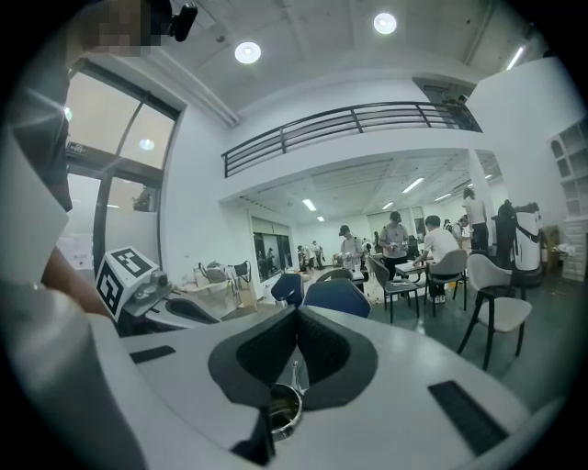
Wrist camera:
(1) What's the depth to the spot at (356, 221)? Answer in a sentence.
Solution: That's 6.26 m.
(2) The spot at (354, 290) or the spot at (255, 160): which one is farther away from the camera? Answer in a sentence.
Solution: The spot at (255, 160) lies farther out.
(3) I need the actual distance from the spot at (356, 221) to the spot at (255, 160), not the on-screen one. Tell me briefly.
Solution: 5.15 m
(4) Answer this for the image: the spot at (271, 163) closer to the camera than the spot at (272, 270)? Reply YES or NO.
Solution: YES.
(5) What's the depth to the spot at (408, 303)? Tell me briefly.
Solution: Somewhere near 1.64 m.
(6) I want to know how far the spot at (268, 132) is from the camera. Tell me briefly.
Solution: Around 2.84 m.
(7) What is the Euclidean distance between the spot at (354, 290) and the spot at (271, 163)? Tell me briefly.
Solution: 2.70 m or so.
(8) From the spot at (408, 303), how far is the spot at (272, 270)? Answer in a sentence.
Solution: It comes to 4.76 m.
